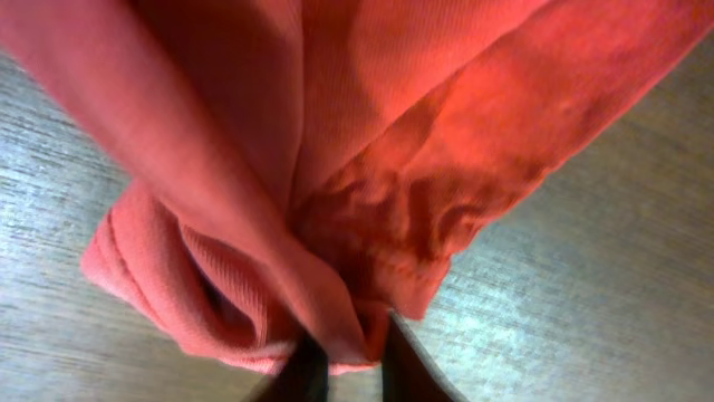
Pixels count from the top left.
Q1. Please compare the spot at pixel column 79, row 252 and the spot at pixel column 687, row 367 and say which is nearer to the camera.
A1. spot at pixel column 79, row 252

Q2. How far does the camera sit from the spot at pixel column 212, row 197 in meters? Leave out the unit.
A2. 0.081

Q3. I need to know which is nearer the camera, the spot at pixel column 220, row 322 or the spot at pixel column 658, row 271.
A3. spot at pixel column 220, row 322

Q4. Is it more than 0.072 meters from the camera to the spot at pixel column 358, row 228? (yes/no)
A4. yes

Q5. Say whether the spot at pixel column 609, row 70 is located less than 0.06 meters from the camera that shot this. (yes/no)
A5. no

